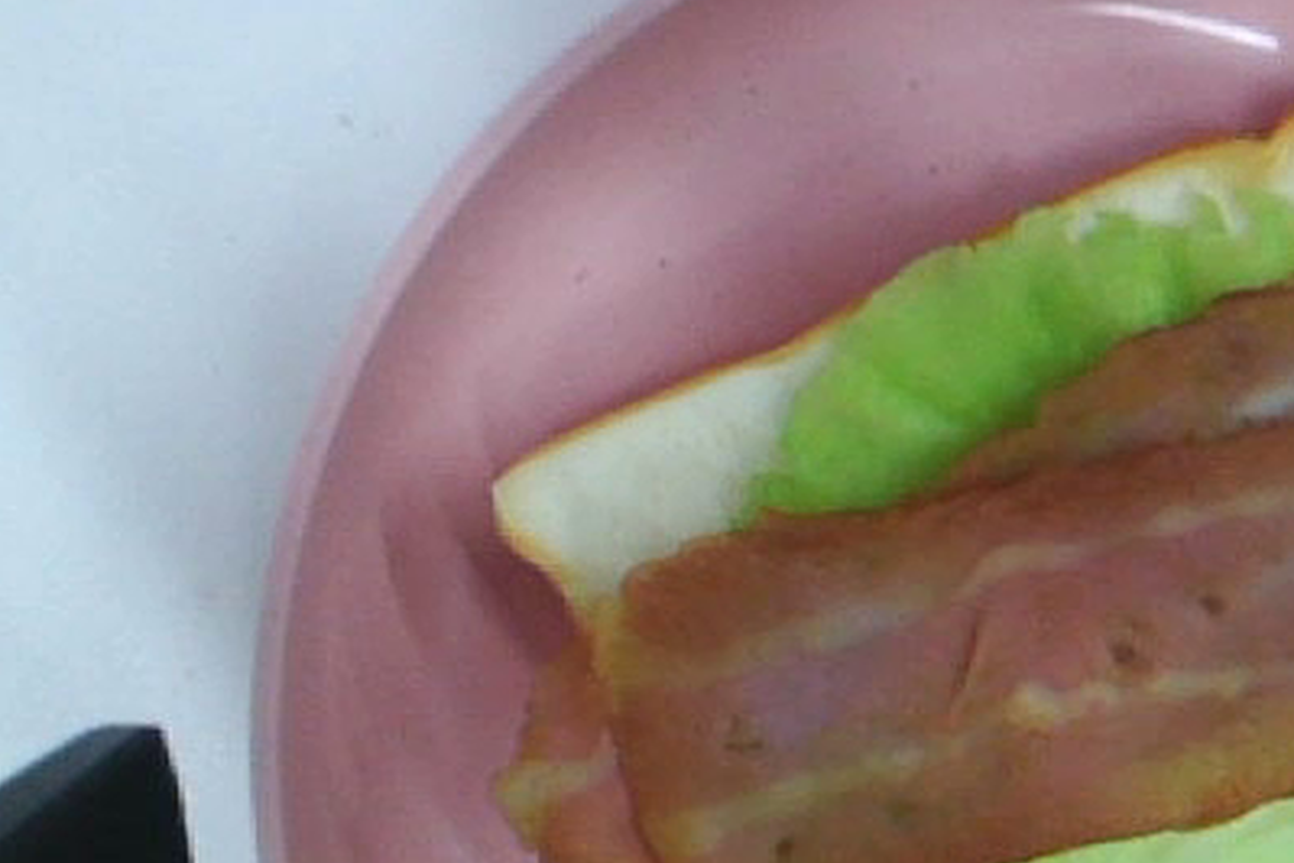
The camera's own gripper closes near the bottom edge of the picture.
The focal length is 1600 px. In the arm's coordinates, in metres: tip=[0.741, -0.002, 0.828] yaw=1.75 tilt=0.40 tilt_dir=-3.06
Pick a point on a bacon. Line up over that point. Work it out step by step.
Bacon: pixel (890, 705)
Going straight down, the gripper lands at: (780, 706)
Offset right in the image ≈ 0.012 m
Offset up in the image ≈ 0.001 m
Image right, in the arm's axes = (cos(yaw), sin(yaw)) = (cos(1.75), sin(1.75)) = (-0.178, 0.984)
Image up, in the arm's axes = (-sin(yaw), cos(yaw)) = (-0.984, -0.178)
Move = offset right × image right + offset up × image up = 0.012 × (-0.178, 0.984) + 0.001 × (-0.984, -0.178) = (-0.003, 0.012) m
New position = tip + move = (0.741, -0.002) + (-0.003, 0.012) = (0.738, 0.010) m
Length of the move = √((-0.003)² + 0.012²) = 0.012 m
Lined up to begin with (within 0.02 m)? 0.012 < 0.02, so yes
